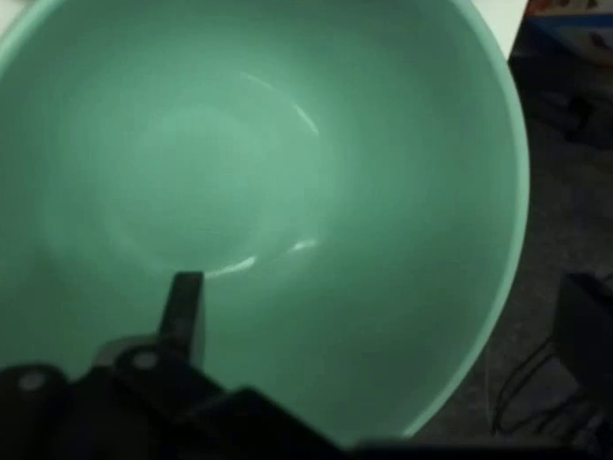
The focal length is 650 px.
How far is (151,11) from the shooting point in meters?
0.179

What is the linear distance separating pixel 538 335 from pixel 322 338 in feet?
4.163

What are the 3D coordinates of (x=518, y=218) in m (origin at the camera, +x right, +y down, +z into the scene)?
(0.066, -0.004, 0.210)

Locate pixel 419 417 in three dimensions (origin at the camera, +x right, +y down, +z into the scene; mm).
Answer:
(35, 59, 212)

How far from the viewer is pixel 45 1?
0.134m

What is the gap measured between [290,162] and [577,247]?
4.130 ft

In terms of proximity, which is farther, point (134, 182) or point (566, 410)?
point (566, 410)

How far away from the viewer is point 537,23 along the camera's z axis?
29.05 inches

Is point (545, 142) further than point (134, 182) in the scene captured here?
Yes

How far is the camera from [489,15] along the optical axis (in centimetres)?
28.9

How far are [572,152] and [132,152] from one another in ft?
4.037

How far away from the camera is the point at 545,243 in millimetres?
1337

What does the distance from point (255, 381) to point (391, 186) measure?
0.085 meters

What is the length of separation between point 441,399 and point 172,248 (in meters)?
0.107

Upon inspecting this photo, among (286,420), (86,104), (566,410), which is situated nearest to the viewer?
(286,420)

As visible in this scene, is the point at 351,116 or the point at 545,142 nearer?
the point at 351,116

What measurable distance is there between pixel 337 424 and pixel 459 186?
0.088 m

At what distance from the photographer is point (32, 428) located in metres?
0.094

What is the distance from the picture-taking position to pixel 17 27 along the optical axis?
133 millimetres

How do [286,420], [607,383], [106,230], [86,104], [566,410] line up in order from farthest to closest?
[566,410], [106,230], [86,104], [607,383], [286,420]

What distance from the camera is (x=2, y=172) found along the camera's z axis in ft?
0.525

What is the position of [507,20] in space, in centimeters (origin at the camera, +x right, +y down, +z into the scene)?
(8.9, -9.3, 29.5)

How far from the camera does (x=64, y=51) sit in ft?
0.512
